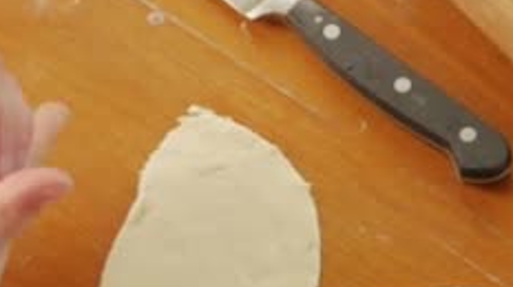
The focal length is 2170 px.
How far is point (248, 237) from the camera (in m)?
0.896
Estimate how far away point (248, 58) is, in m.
0.929
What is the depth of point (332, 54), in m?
0.917
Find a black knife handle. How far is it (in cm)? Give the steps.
Location: (405, 93)
Edges: (292, 7), (507, 175)
Size in the image = sqrt((507 - 292)^2 + (175 - 7)^2) = 273 px
True size: about 11.4 cm
Depth = focal length * true size / size in the image = 2170 * 11.4 / 273 = 90.6 cm
